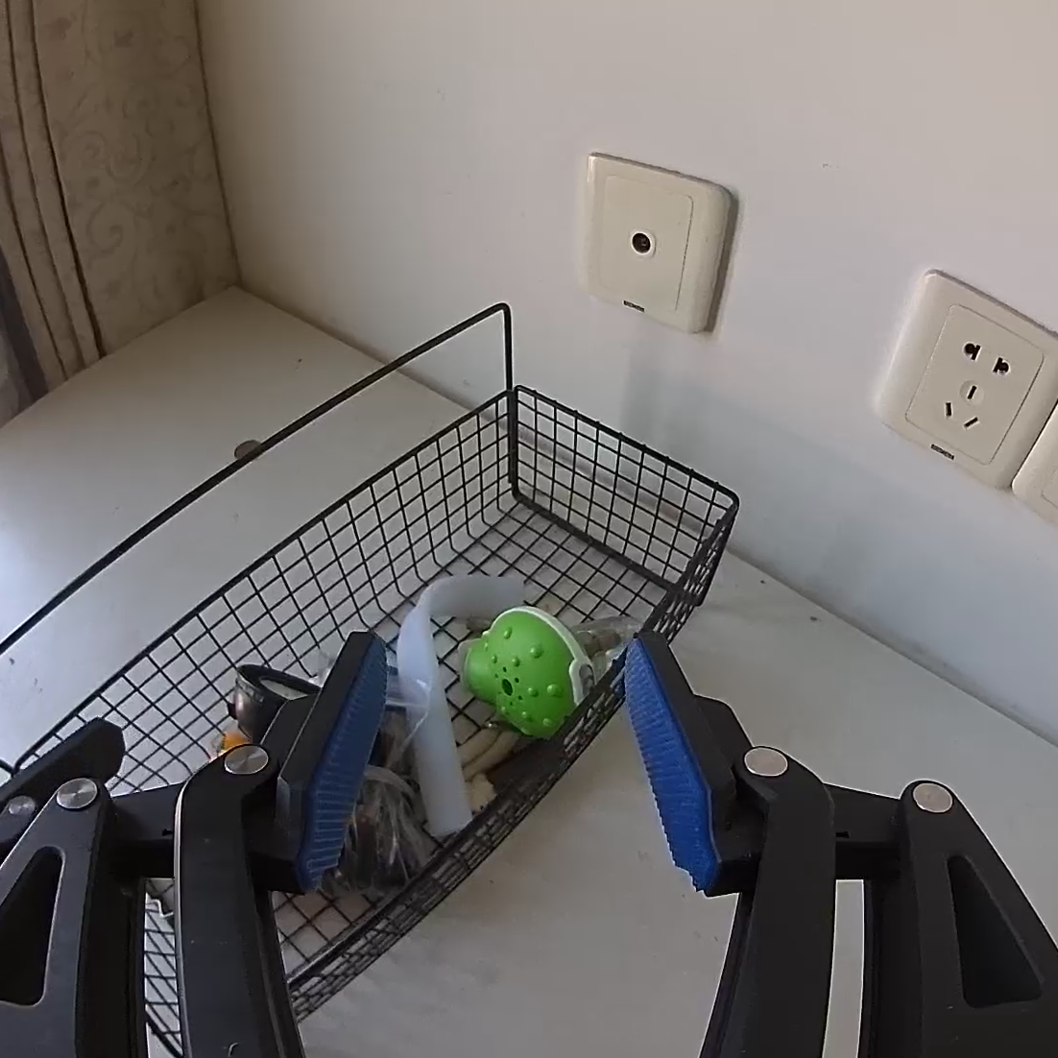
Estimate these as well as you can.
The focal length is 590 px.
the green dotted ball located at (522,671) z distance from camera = 25.6 centimetres
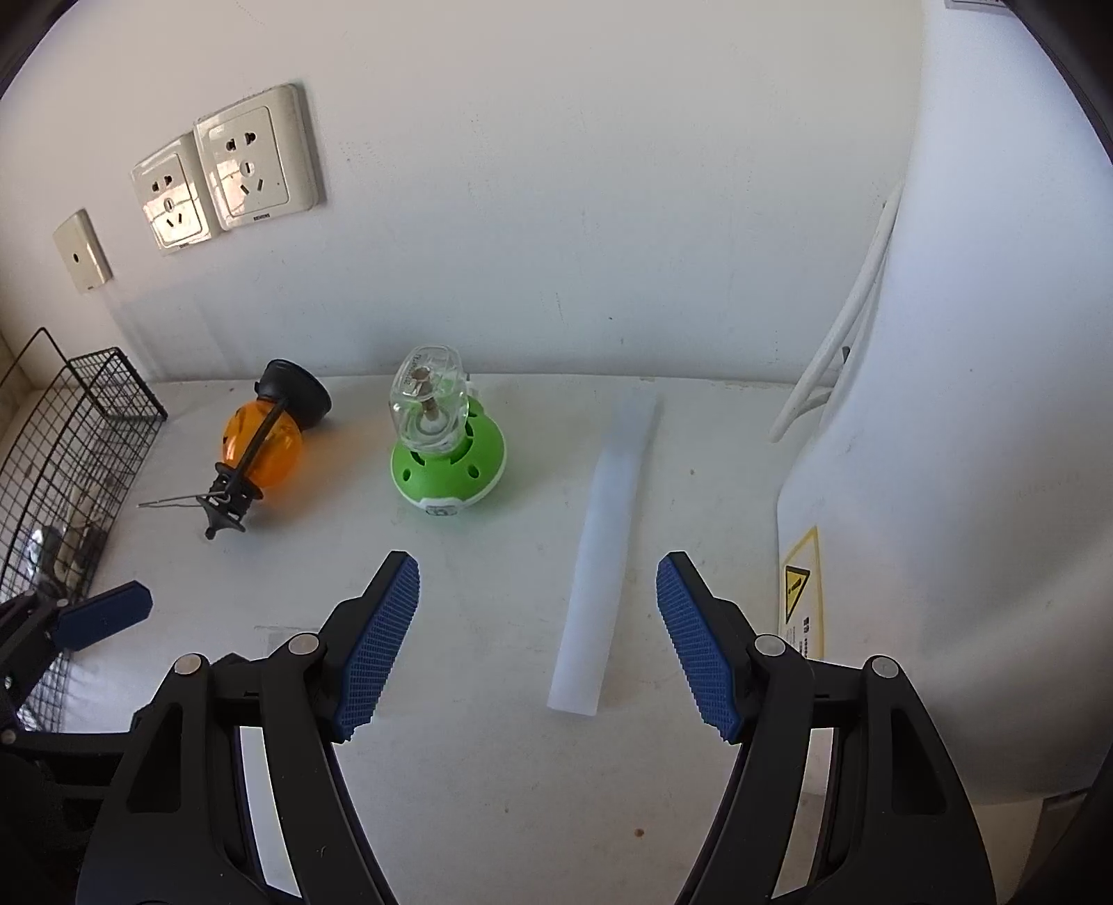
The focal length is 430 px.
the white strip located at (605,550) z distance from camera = 21.2 centimetres
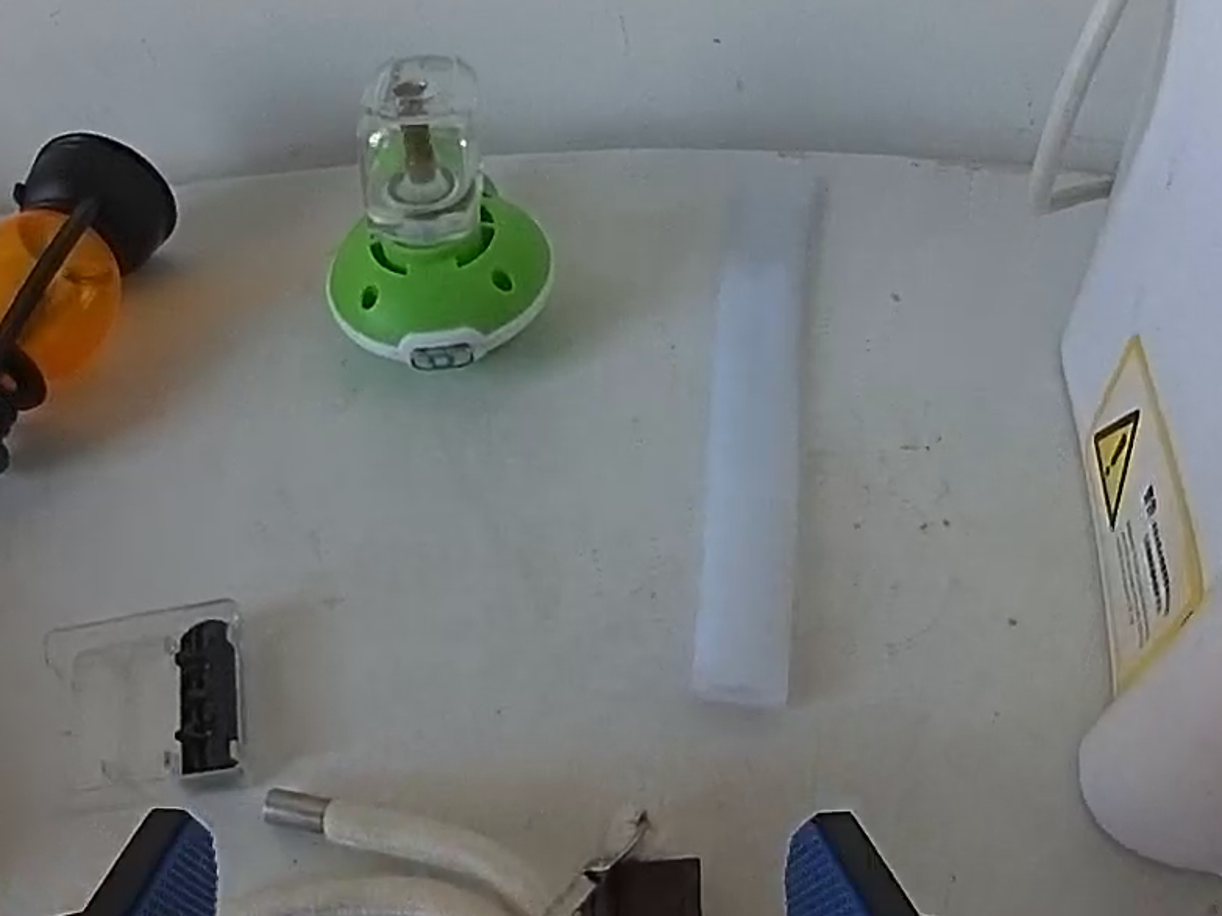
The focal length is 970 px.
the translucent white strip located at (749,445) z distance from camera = 24.2 centimetres
